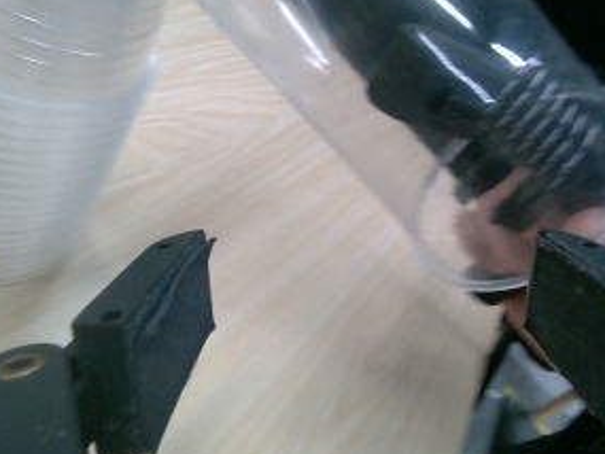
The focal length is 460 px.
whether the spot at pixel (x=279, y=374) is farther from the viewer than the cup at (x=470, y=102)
Yes

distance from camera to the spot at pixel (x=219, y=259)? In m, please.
0.242 metres

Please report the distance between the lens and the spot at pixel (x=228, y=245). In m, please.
0.252 metres

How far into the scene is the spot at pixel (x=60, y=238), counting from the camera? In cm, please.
17.9 centimetres

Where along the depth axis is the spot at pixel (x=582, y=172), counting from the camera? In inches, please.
4.9 inches

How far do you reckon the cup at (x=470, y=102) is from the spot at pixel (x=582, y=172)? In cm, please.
3.8 centimetres

